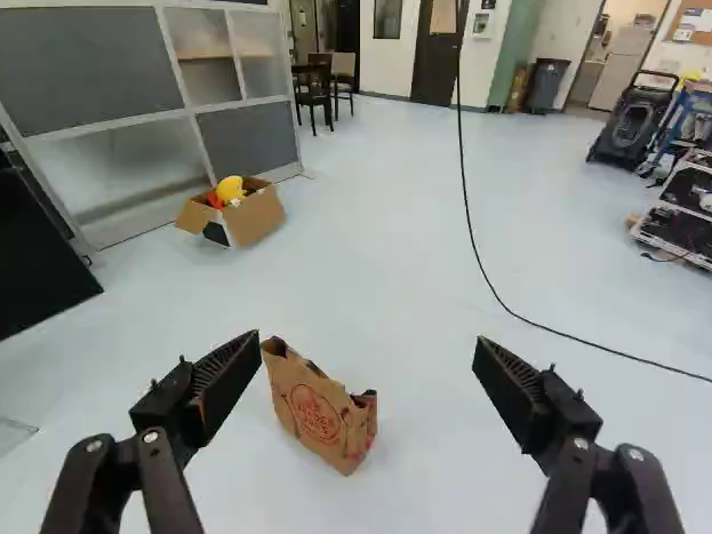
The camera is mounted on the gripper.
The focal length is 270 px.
**Question:** Depth-wise, the grocery bag near (317,407) or the cardboard box near (256,217): which comes first?
A) the grocery bag
B) the cardboard box
**Answer:** A

**Question:** How much extra distance from the camera does the spot at pixel (207,156) have compared with the grey partition near (118,87)?
A) 40 centimetres
B) 80 centimetres
C) 29 centimetres
D) 57 centimetres
**Answer:** D

**Question:** Quick sanity check: the spot at pixel (273,228) more than 100 centimetres out from the camera?
A) Yes
B) No
**Answer:** A

**Question:** The spot at pixel (420,432) — depth?
A) 94 centimetres
B) 20 centimetres
C) 43 centimetres
**Answer:** A

**Question:** Is the gap between the camera and the spot at pixel (92,372) smaller than 50 centimetres?
A) No
B) Yes
**Answer:** A

**Question:** Which one is more distant from the lens: the spot at pixel (625,327) or the spot at pixel (550,92)?
A) the spot at pixel (625,327)
B) the spot at pixel (550,92)
**Answer:** B

**Question:** What's the range from the camera to the spot at pixel (94,121)?
A) 97 centimetres
B) 36 centimetres
C) 160 centimetres
D) 59 centimetres
**Answer:** C

